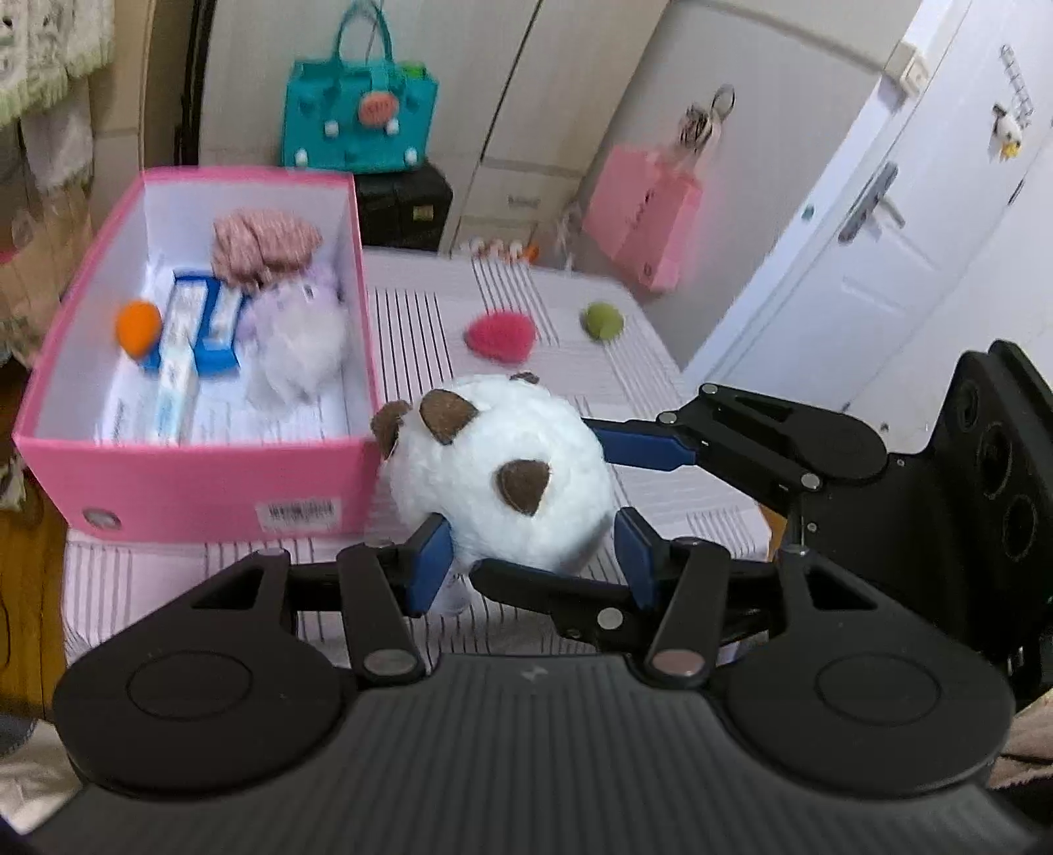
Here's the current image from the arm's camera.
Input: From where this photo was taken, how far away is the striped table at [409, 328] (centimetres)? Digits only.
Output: 44.7
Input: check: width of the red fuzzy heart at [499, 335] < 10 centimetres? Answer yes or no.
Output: yes
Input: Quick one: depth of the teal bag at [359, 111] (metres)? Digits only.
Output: 0.735
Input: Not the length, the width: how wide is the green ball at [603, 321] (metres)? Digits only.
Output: 0.048
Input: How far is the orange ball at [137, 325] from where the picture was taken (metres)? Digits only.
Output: 0.285
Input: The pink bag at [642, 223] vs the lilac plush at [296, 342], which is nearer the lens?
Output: lilac plush
